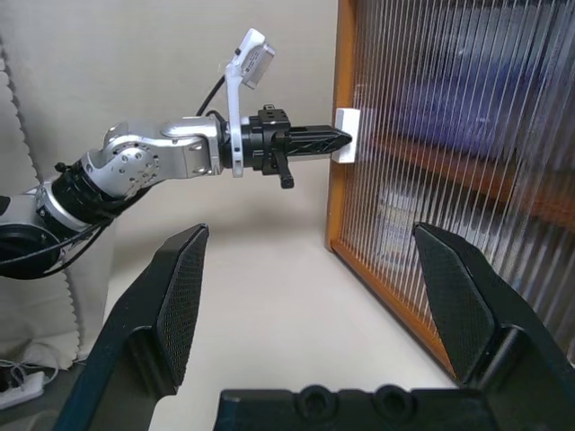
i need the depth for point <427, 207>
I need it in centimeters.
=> Close to 27.3 cm.
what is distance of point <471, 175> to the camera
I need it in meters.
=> Estimated at 0.228 m.
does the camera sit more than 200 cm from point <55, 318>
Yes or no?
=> No
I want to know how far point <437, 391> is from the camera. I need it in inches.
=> Close to 2.4 in.
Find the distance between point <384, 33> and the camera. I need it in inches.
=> Maybe 11.2 in.
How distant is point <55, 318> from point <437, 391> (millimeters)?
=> That's roughly 1072 mm.
